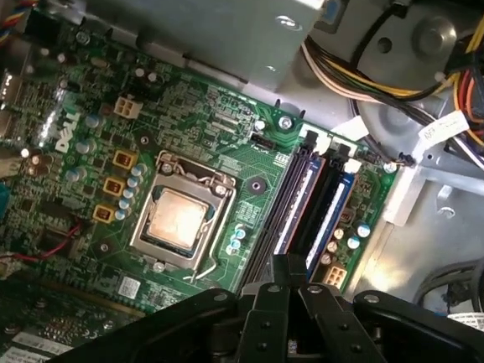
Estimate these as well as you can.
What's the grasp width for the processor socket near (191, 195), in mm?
52 millimetres

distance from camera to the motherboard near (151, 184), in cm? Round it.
21 centimetres

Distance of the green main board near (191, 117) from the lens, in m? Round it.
0.20 metres

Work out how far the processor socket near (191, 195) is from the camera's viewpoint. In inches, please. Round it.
8 inches

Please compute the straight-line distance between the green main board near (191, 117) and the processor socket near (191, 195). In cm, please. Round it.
5 centimetres

